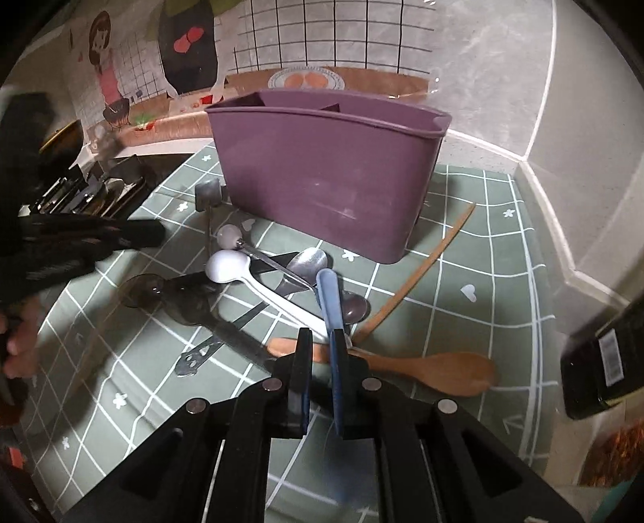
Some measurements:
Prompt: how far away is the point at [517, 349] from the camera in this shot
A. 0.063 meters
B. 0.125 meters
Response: B

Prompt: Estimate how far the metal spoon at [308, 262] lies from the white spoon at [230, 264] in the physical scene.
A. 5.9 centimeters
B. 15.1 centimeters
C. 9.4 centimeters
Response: A

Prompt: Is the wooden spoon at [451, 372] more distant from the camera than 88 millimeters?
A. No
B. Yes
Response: B

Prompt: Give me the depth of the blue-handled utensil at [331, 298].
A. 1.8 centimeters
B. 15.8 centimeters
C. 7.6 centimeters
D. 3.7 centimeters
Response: B

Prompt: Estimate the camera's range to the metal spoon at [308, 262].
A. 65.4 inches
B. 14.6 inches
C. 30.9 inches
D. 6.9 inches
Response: D

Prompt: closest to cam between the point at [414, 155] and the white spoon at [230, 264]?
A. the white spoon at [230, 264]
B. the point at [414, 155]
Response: B

